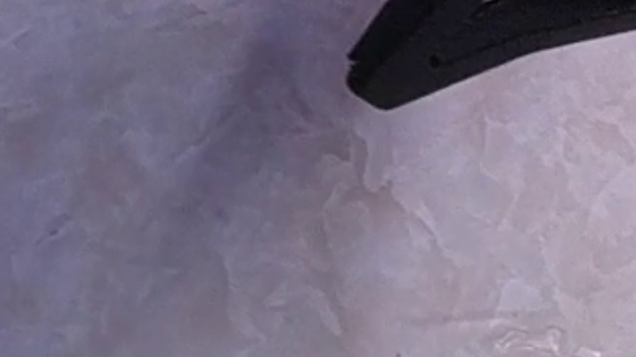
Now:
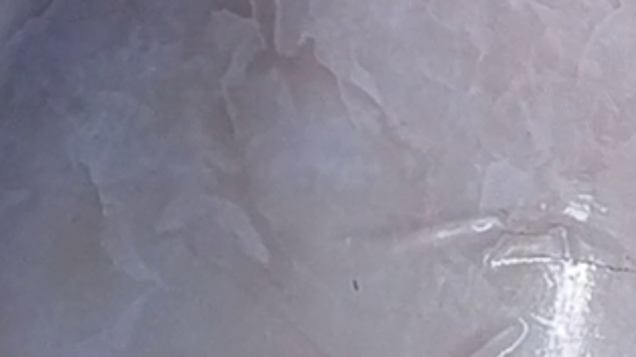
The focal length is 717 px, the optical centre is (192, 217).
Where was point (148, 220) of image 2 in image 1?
[260, 297]
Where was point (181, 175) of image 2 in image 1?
[286, 269]
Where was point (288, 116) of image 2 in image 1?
[367, 235]
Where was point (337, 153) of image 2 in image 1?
[397, 264]
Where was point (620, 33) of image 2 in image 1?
[631, 185]
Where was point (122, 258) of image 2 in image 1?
[239, 321]
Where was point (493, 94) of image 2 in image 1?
[519, 229]
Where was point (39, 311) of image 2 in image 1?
[176, 350]
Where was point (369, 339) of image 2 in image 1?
out of view
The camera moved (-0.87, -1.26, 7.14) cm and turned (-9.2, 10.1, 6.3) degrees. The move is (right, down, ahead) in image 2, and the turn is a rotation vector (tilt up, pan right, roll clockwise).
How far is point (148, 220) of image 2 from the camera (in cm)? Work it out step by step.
Same point in image 1: (260, 297)
Lens distortion: small
Corrected for the turn = (260, 297) rotated by (9.2, -10.1, -6.3) degrees = (135, 180)
Parallax in y = 180 − 220 = -40 px
Pixels from centre = 180 − 217 = -37 px
Depth = (focal length × move down − pixels from centre × move ahead) ÷ parallax = (717 × (-1.26) − (-37) × 7.14) ÷ (-40) = (-903.42 − (-264.18)) ÷ (-40) = -639.24 ÷ (-40) = 16.0 cm
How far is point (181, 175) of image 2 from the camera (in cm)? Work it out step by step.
Same point in image 1: (286, 269)
Lens distortion: small
Corrected for the turn = (286, 269) rotated by (9.2, -10.1, -6.3) degrees = (158, 150)
Parallax in y = 150 − 175 = -25 px
Pixels from centre = 150 − 217 = -67 px
Depth = (focal length × move down − pixels from centre × move ahead) ÷ parallax = (717 × (-1.26) − (-67) × 7.14) ÷ (-25) = (-903.42 − (-478.38)) ÷ (-25) = -425.04 ÷ (-25) = 17.0 cm
